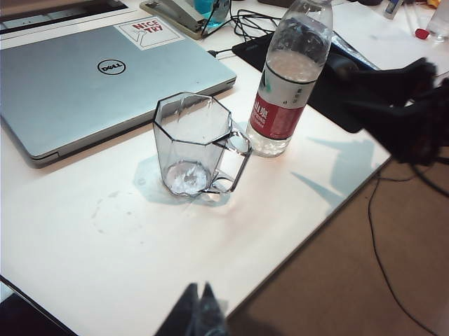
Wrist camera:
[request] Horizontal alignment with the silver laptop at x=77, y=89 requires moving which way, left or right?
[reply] I'd say left.
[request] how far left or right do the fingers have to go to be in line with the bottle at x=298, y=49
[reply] For the bottle at x=298, y=49: 0.078 m to the right.
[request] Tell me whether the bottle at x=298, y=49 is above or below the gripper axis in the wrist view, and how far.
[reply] Looks like 0.027 m up.
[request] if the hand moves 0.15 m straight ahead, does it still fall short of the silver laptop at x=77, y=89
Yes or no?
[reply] Yes.
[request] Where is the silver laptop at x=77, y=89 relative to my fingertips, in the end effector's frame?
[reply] Using the gripper's own axes, the move from the fingertips to the silver laptop at x=77, y=89 is 0.204 m to the left, 0.037 m down and 0.370 m forward.
